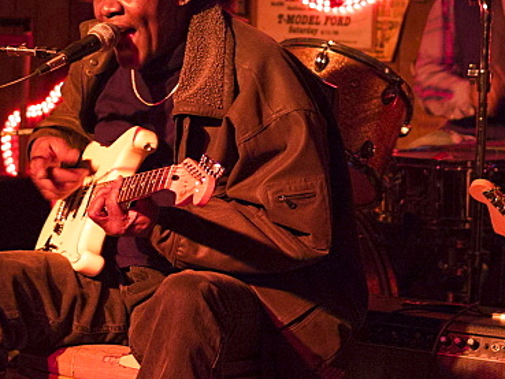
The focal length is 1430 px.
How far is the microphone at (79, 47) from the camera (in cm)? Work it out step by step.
Opposite edges: (37, 75), (105, 23)
True size across the line of sight ~ 19.8 cm
Size in pixels = sqrt((105 - 37)**2 + (75 - 23)**2) = 86 px
Depth = focal length * true size / size in pixels = 1430 * 19.8 / 86 = 329.2 cm
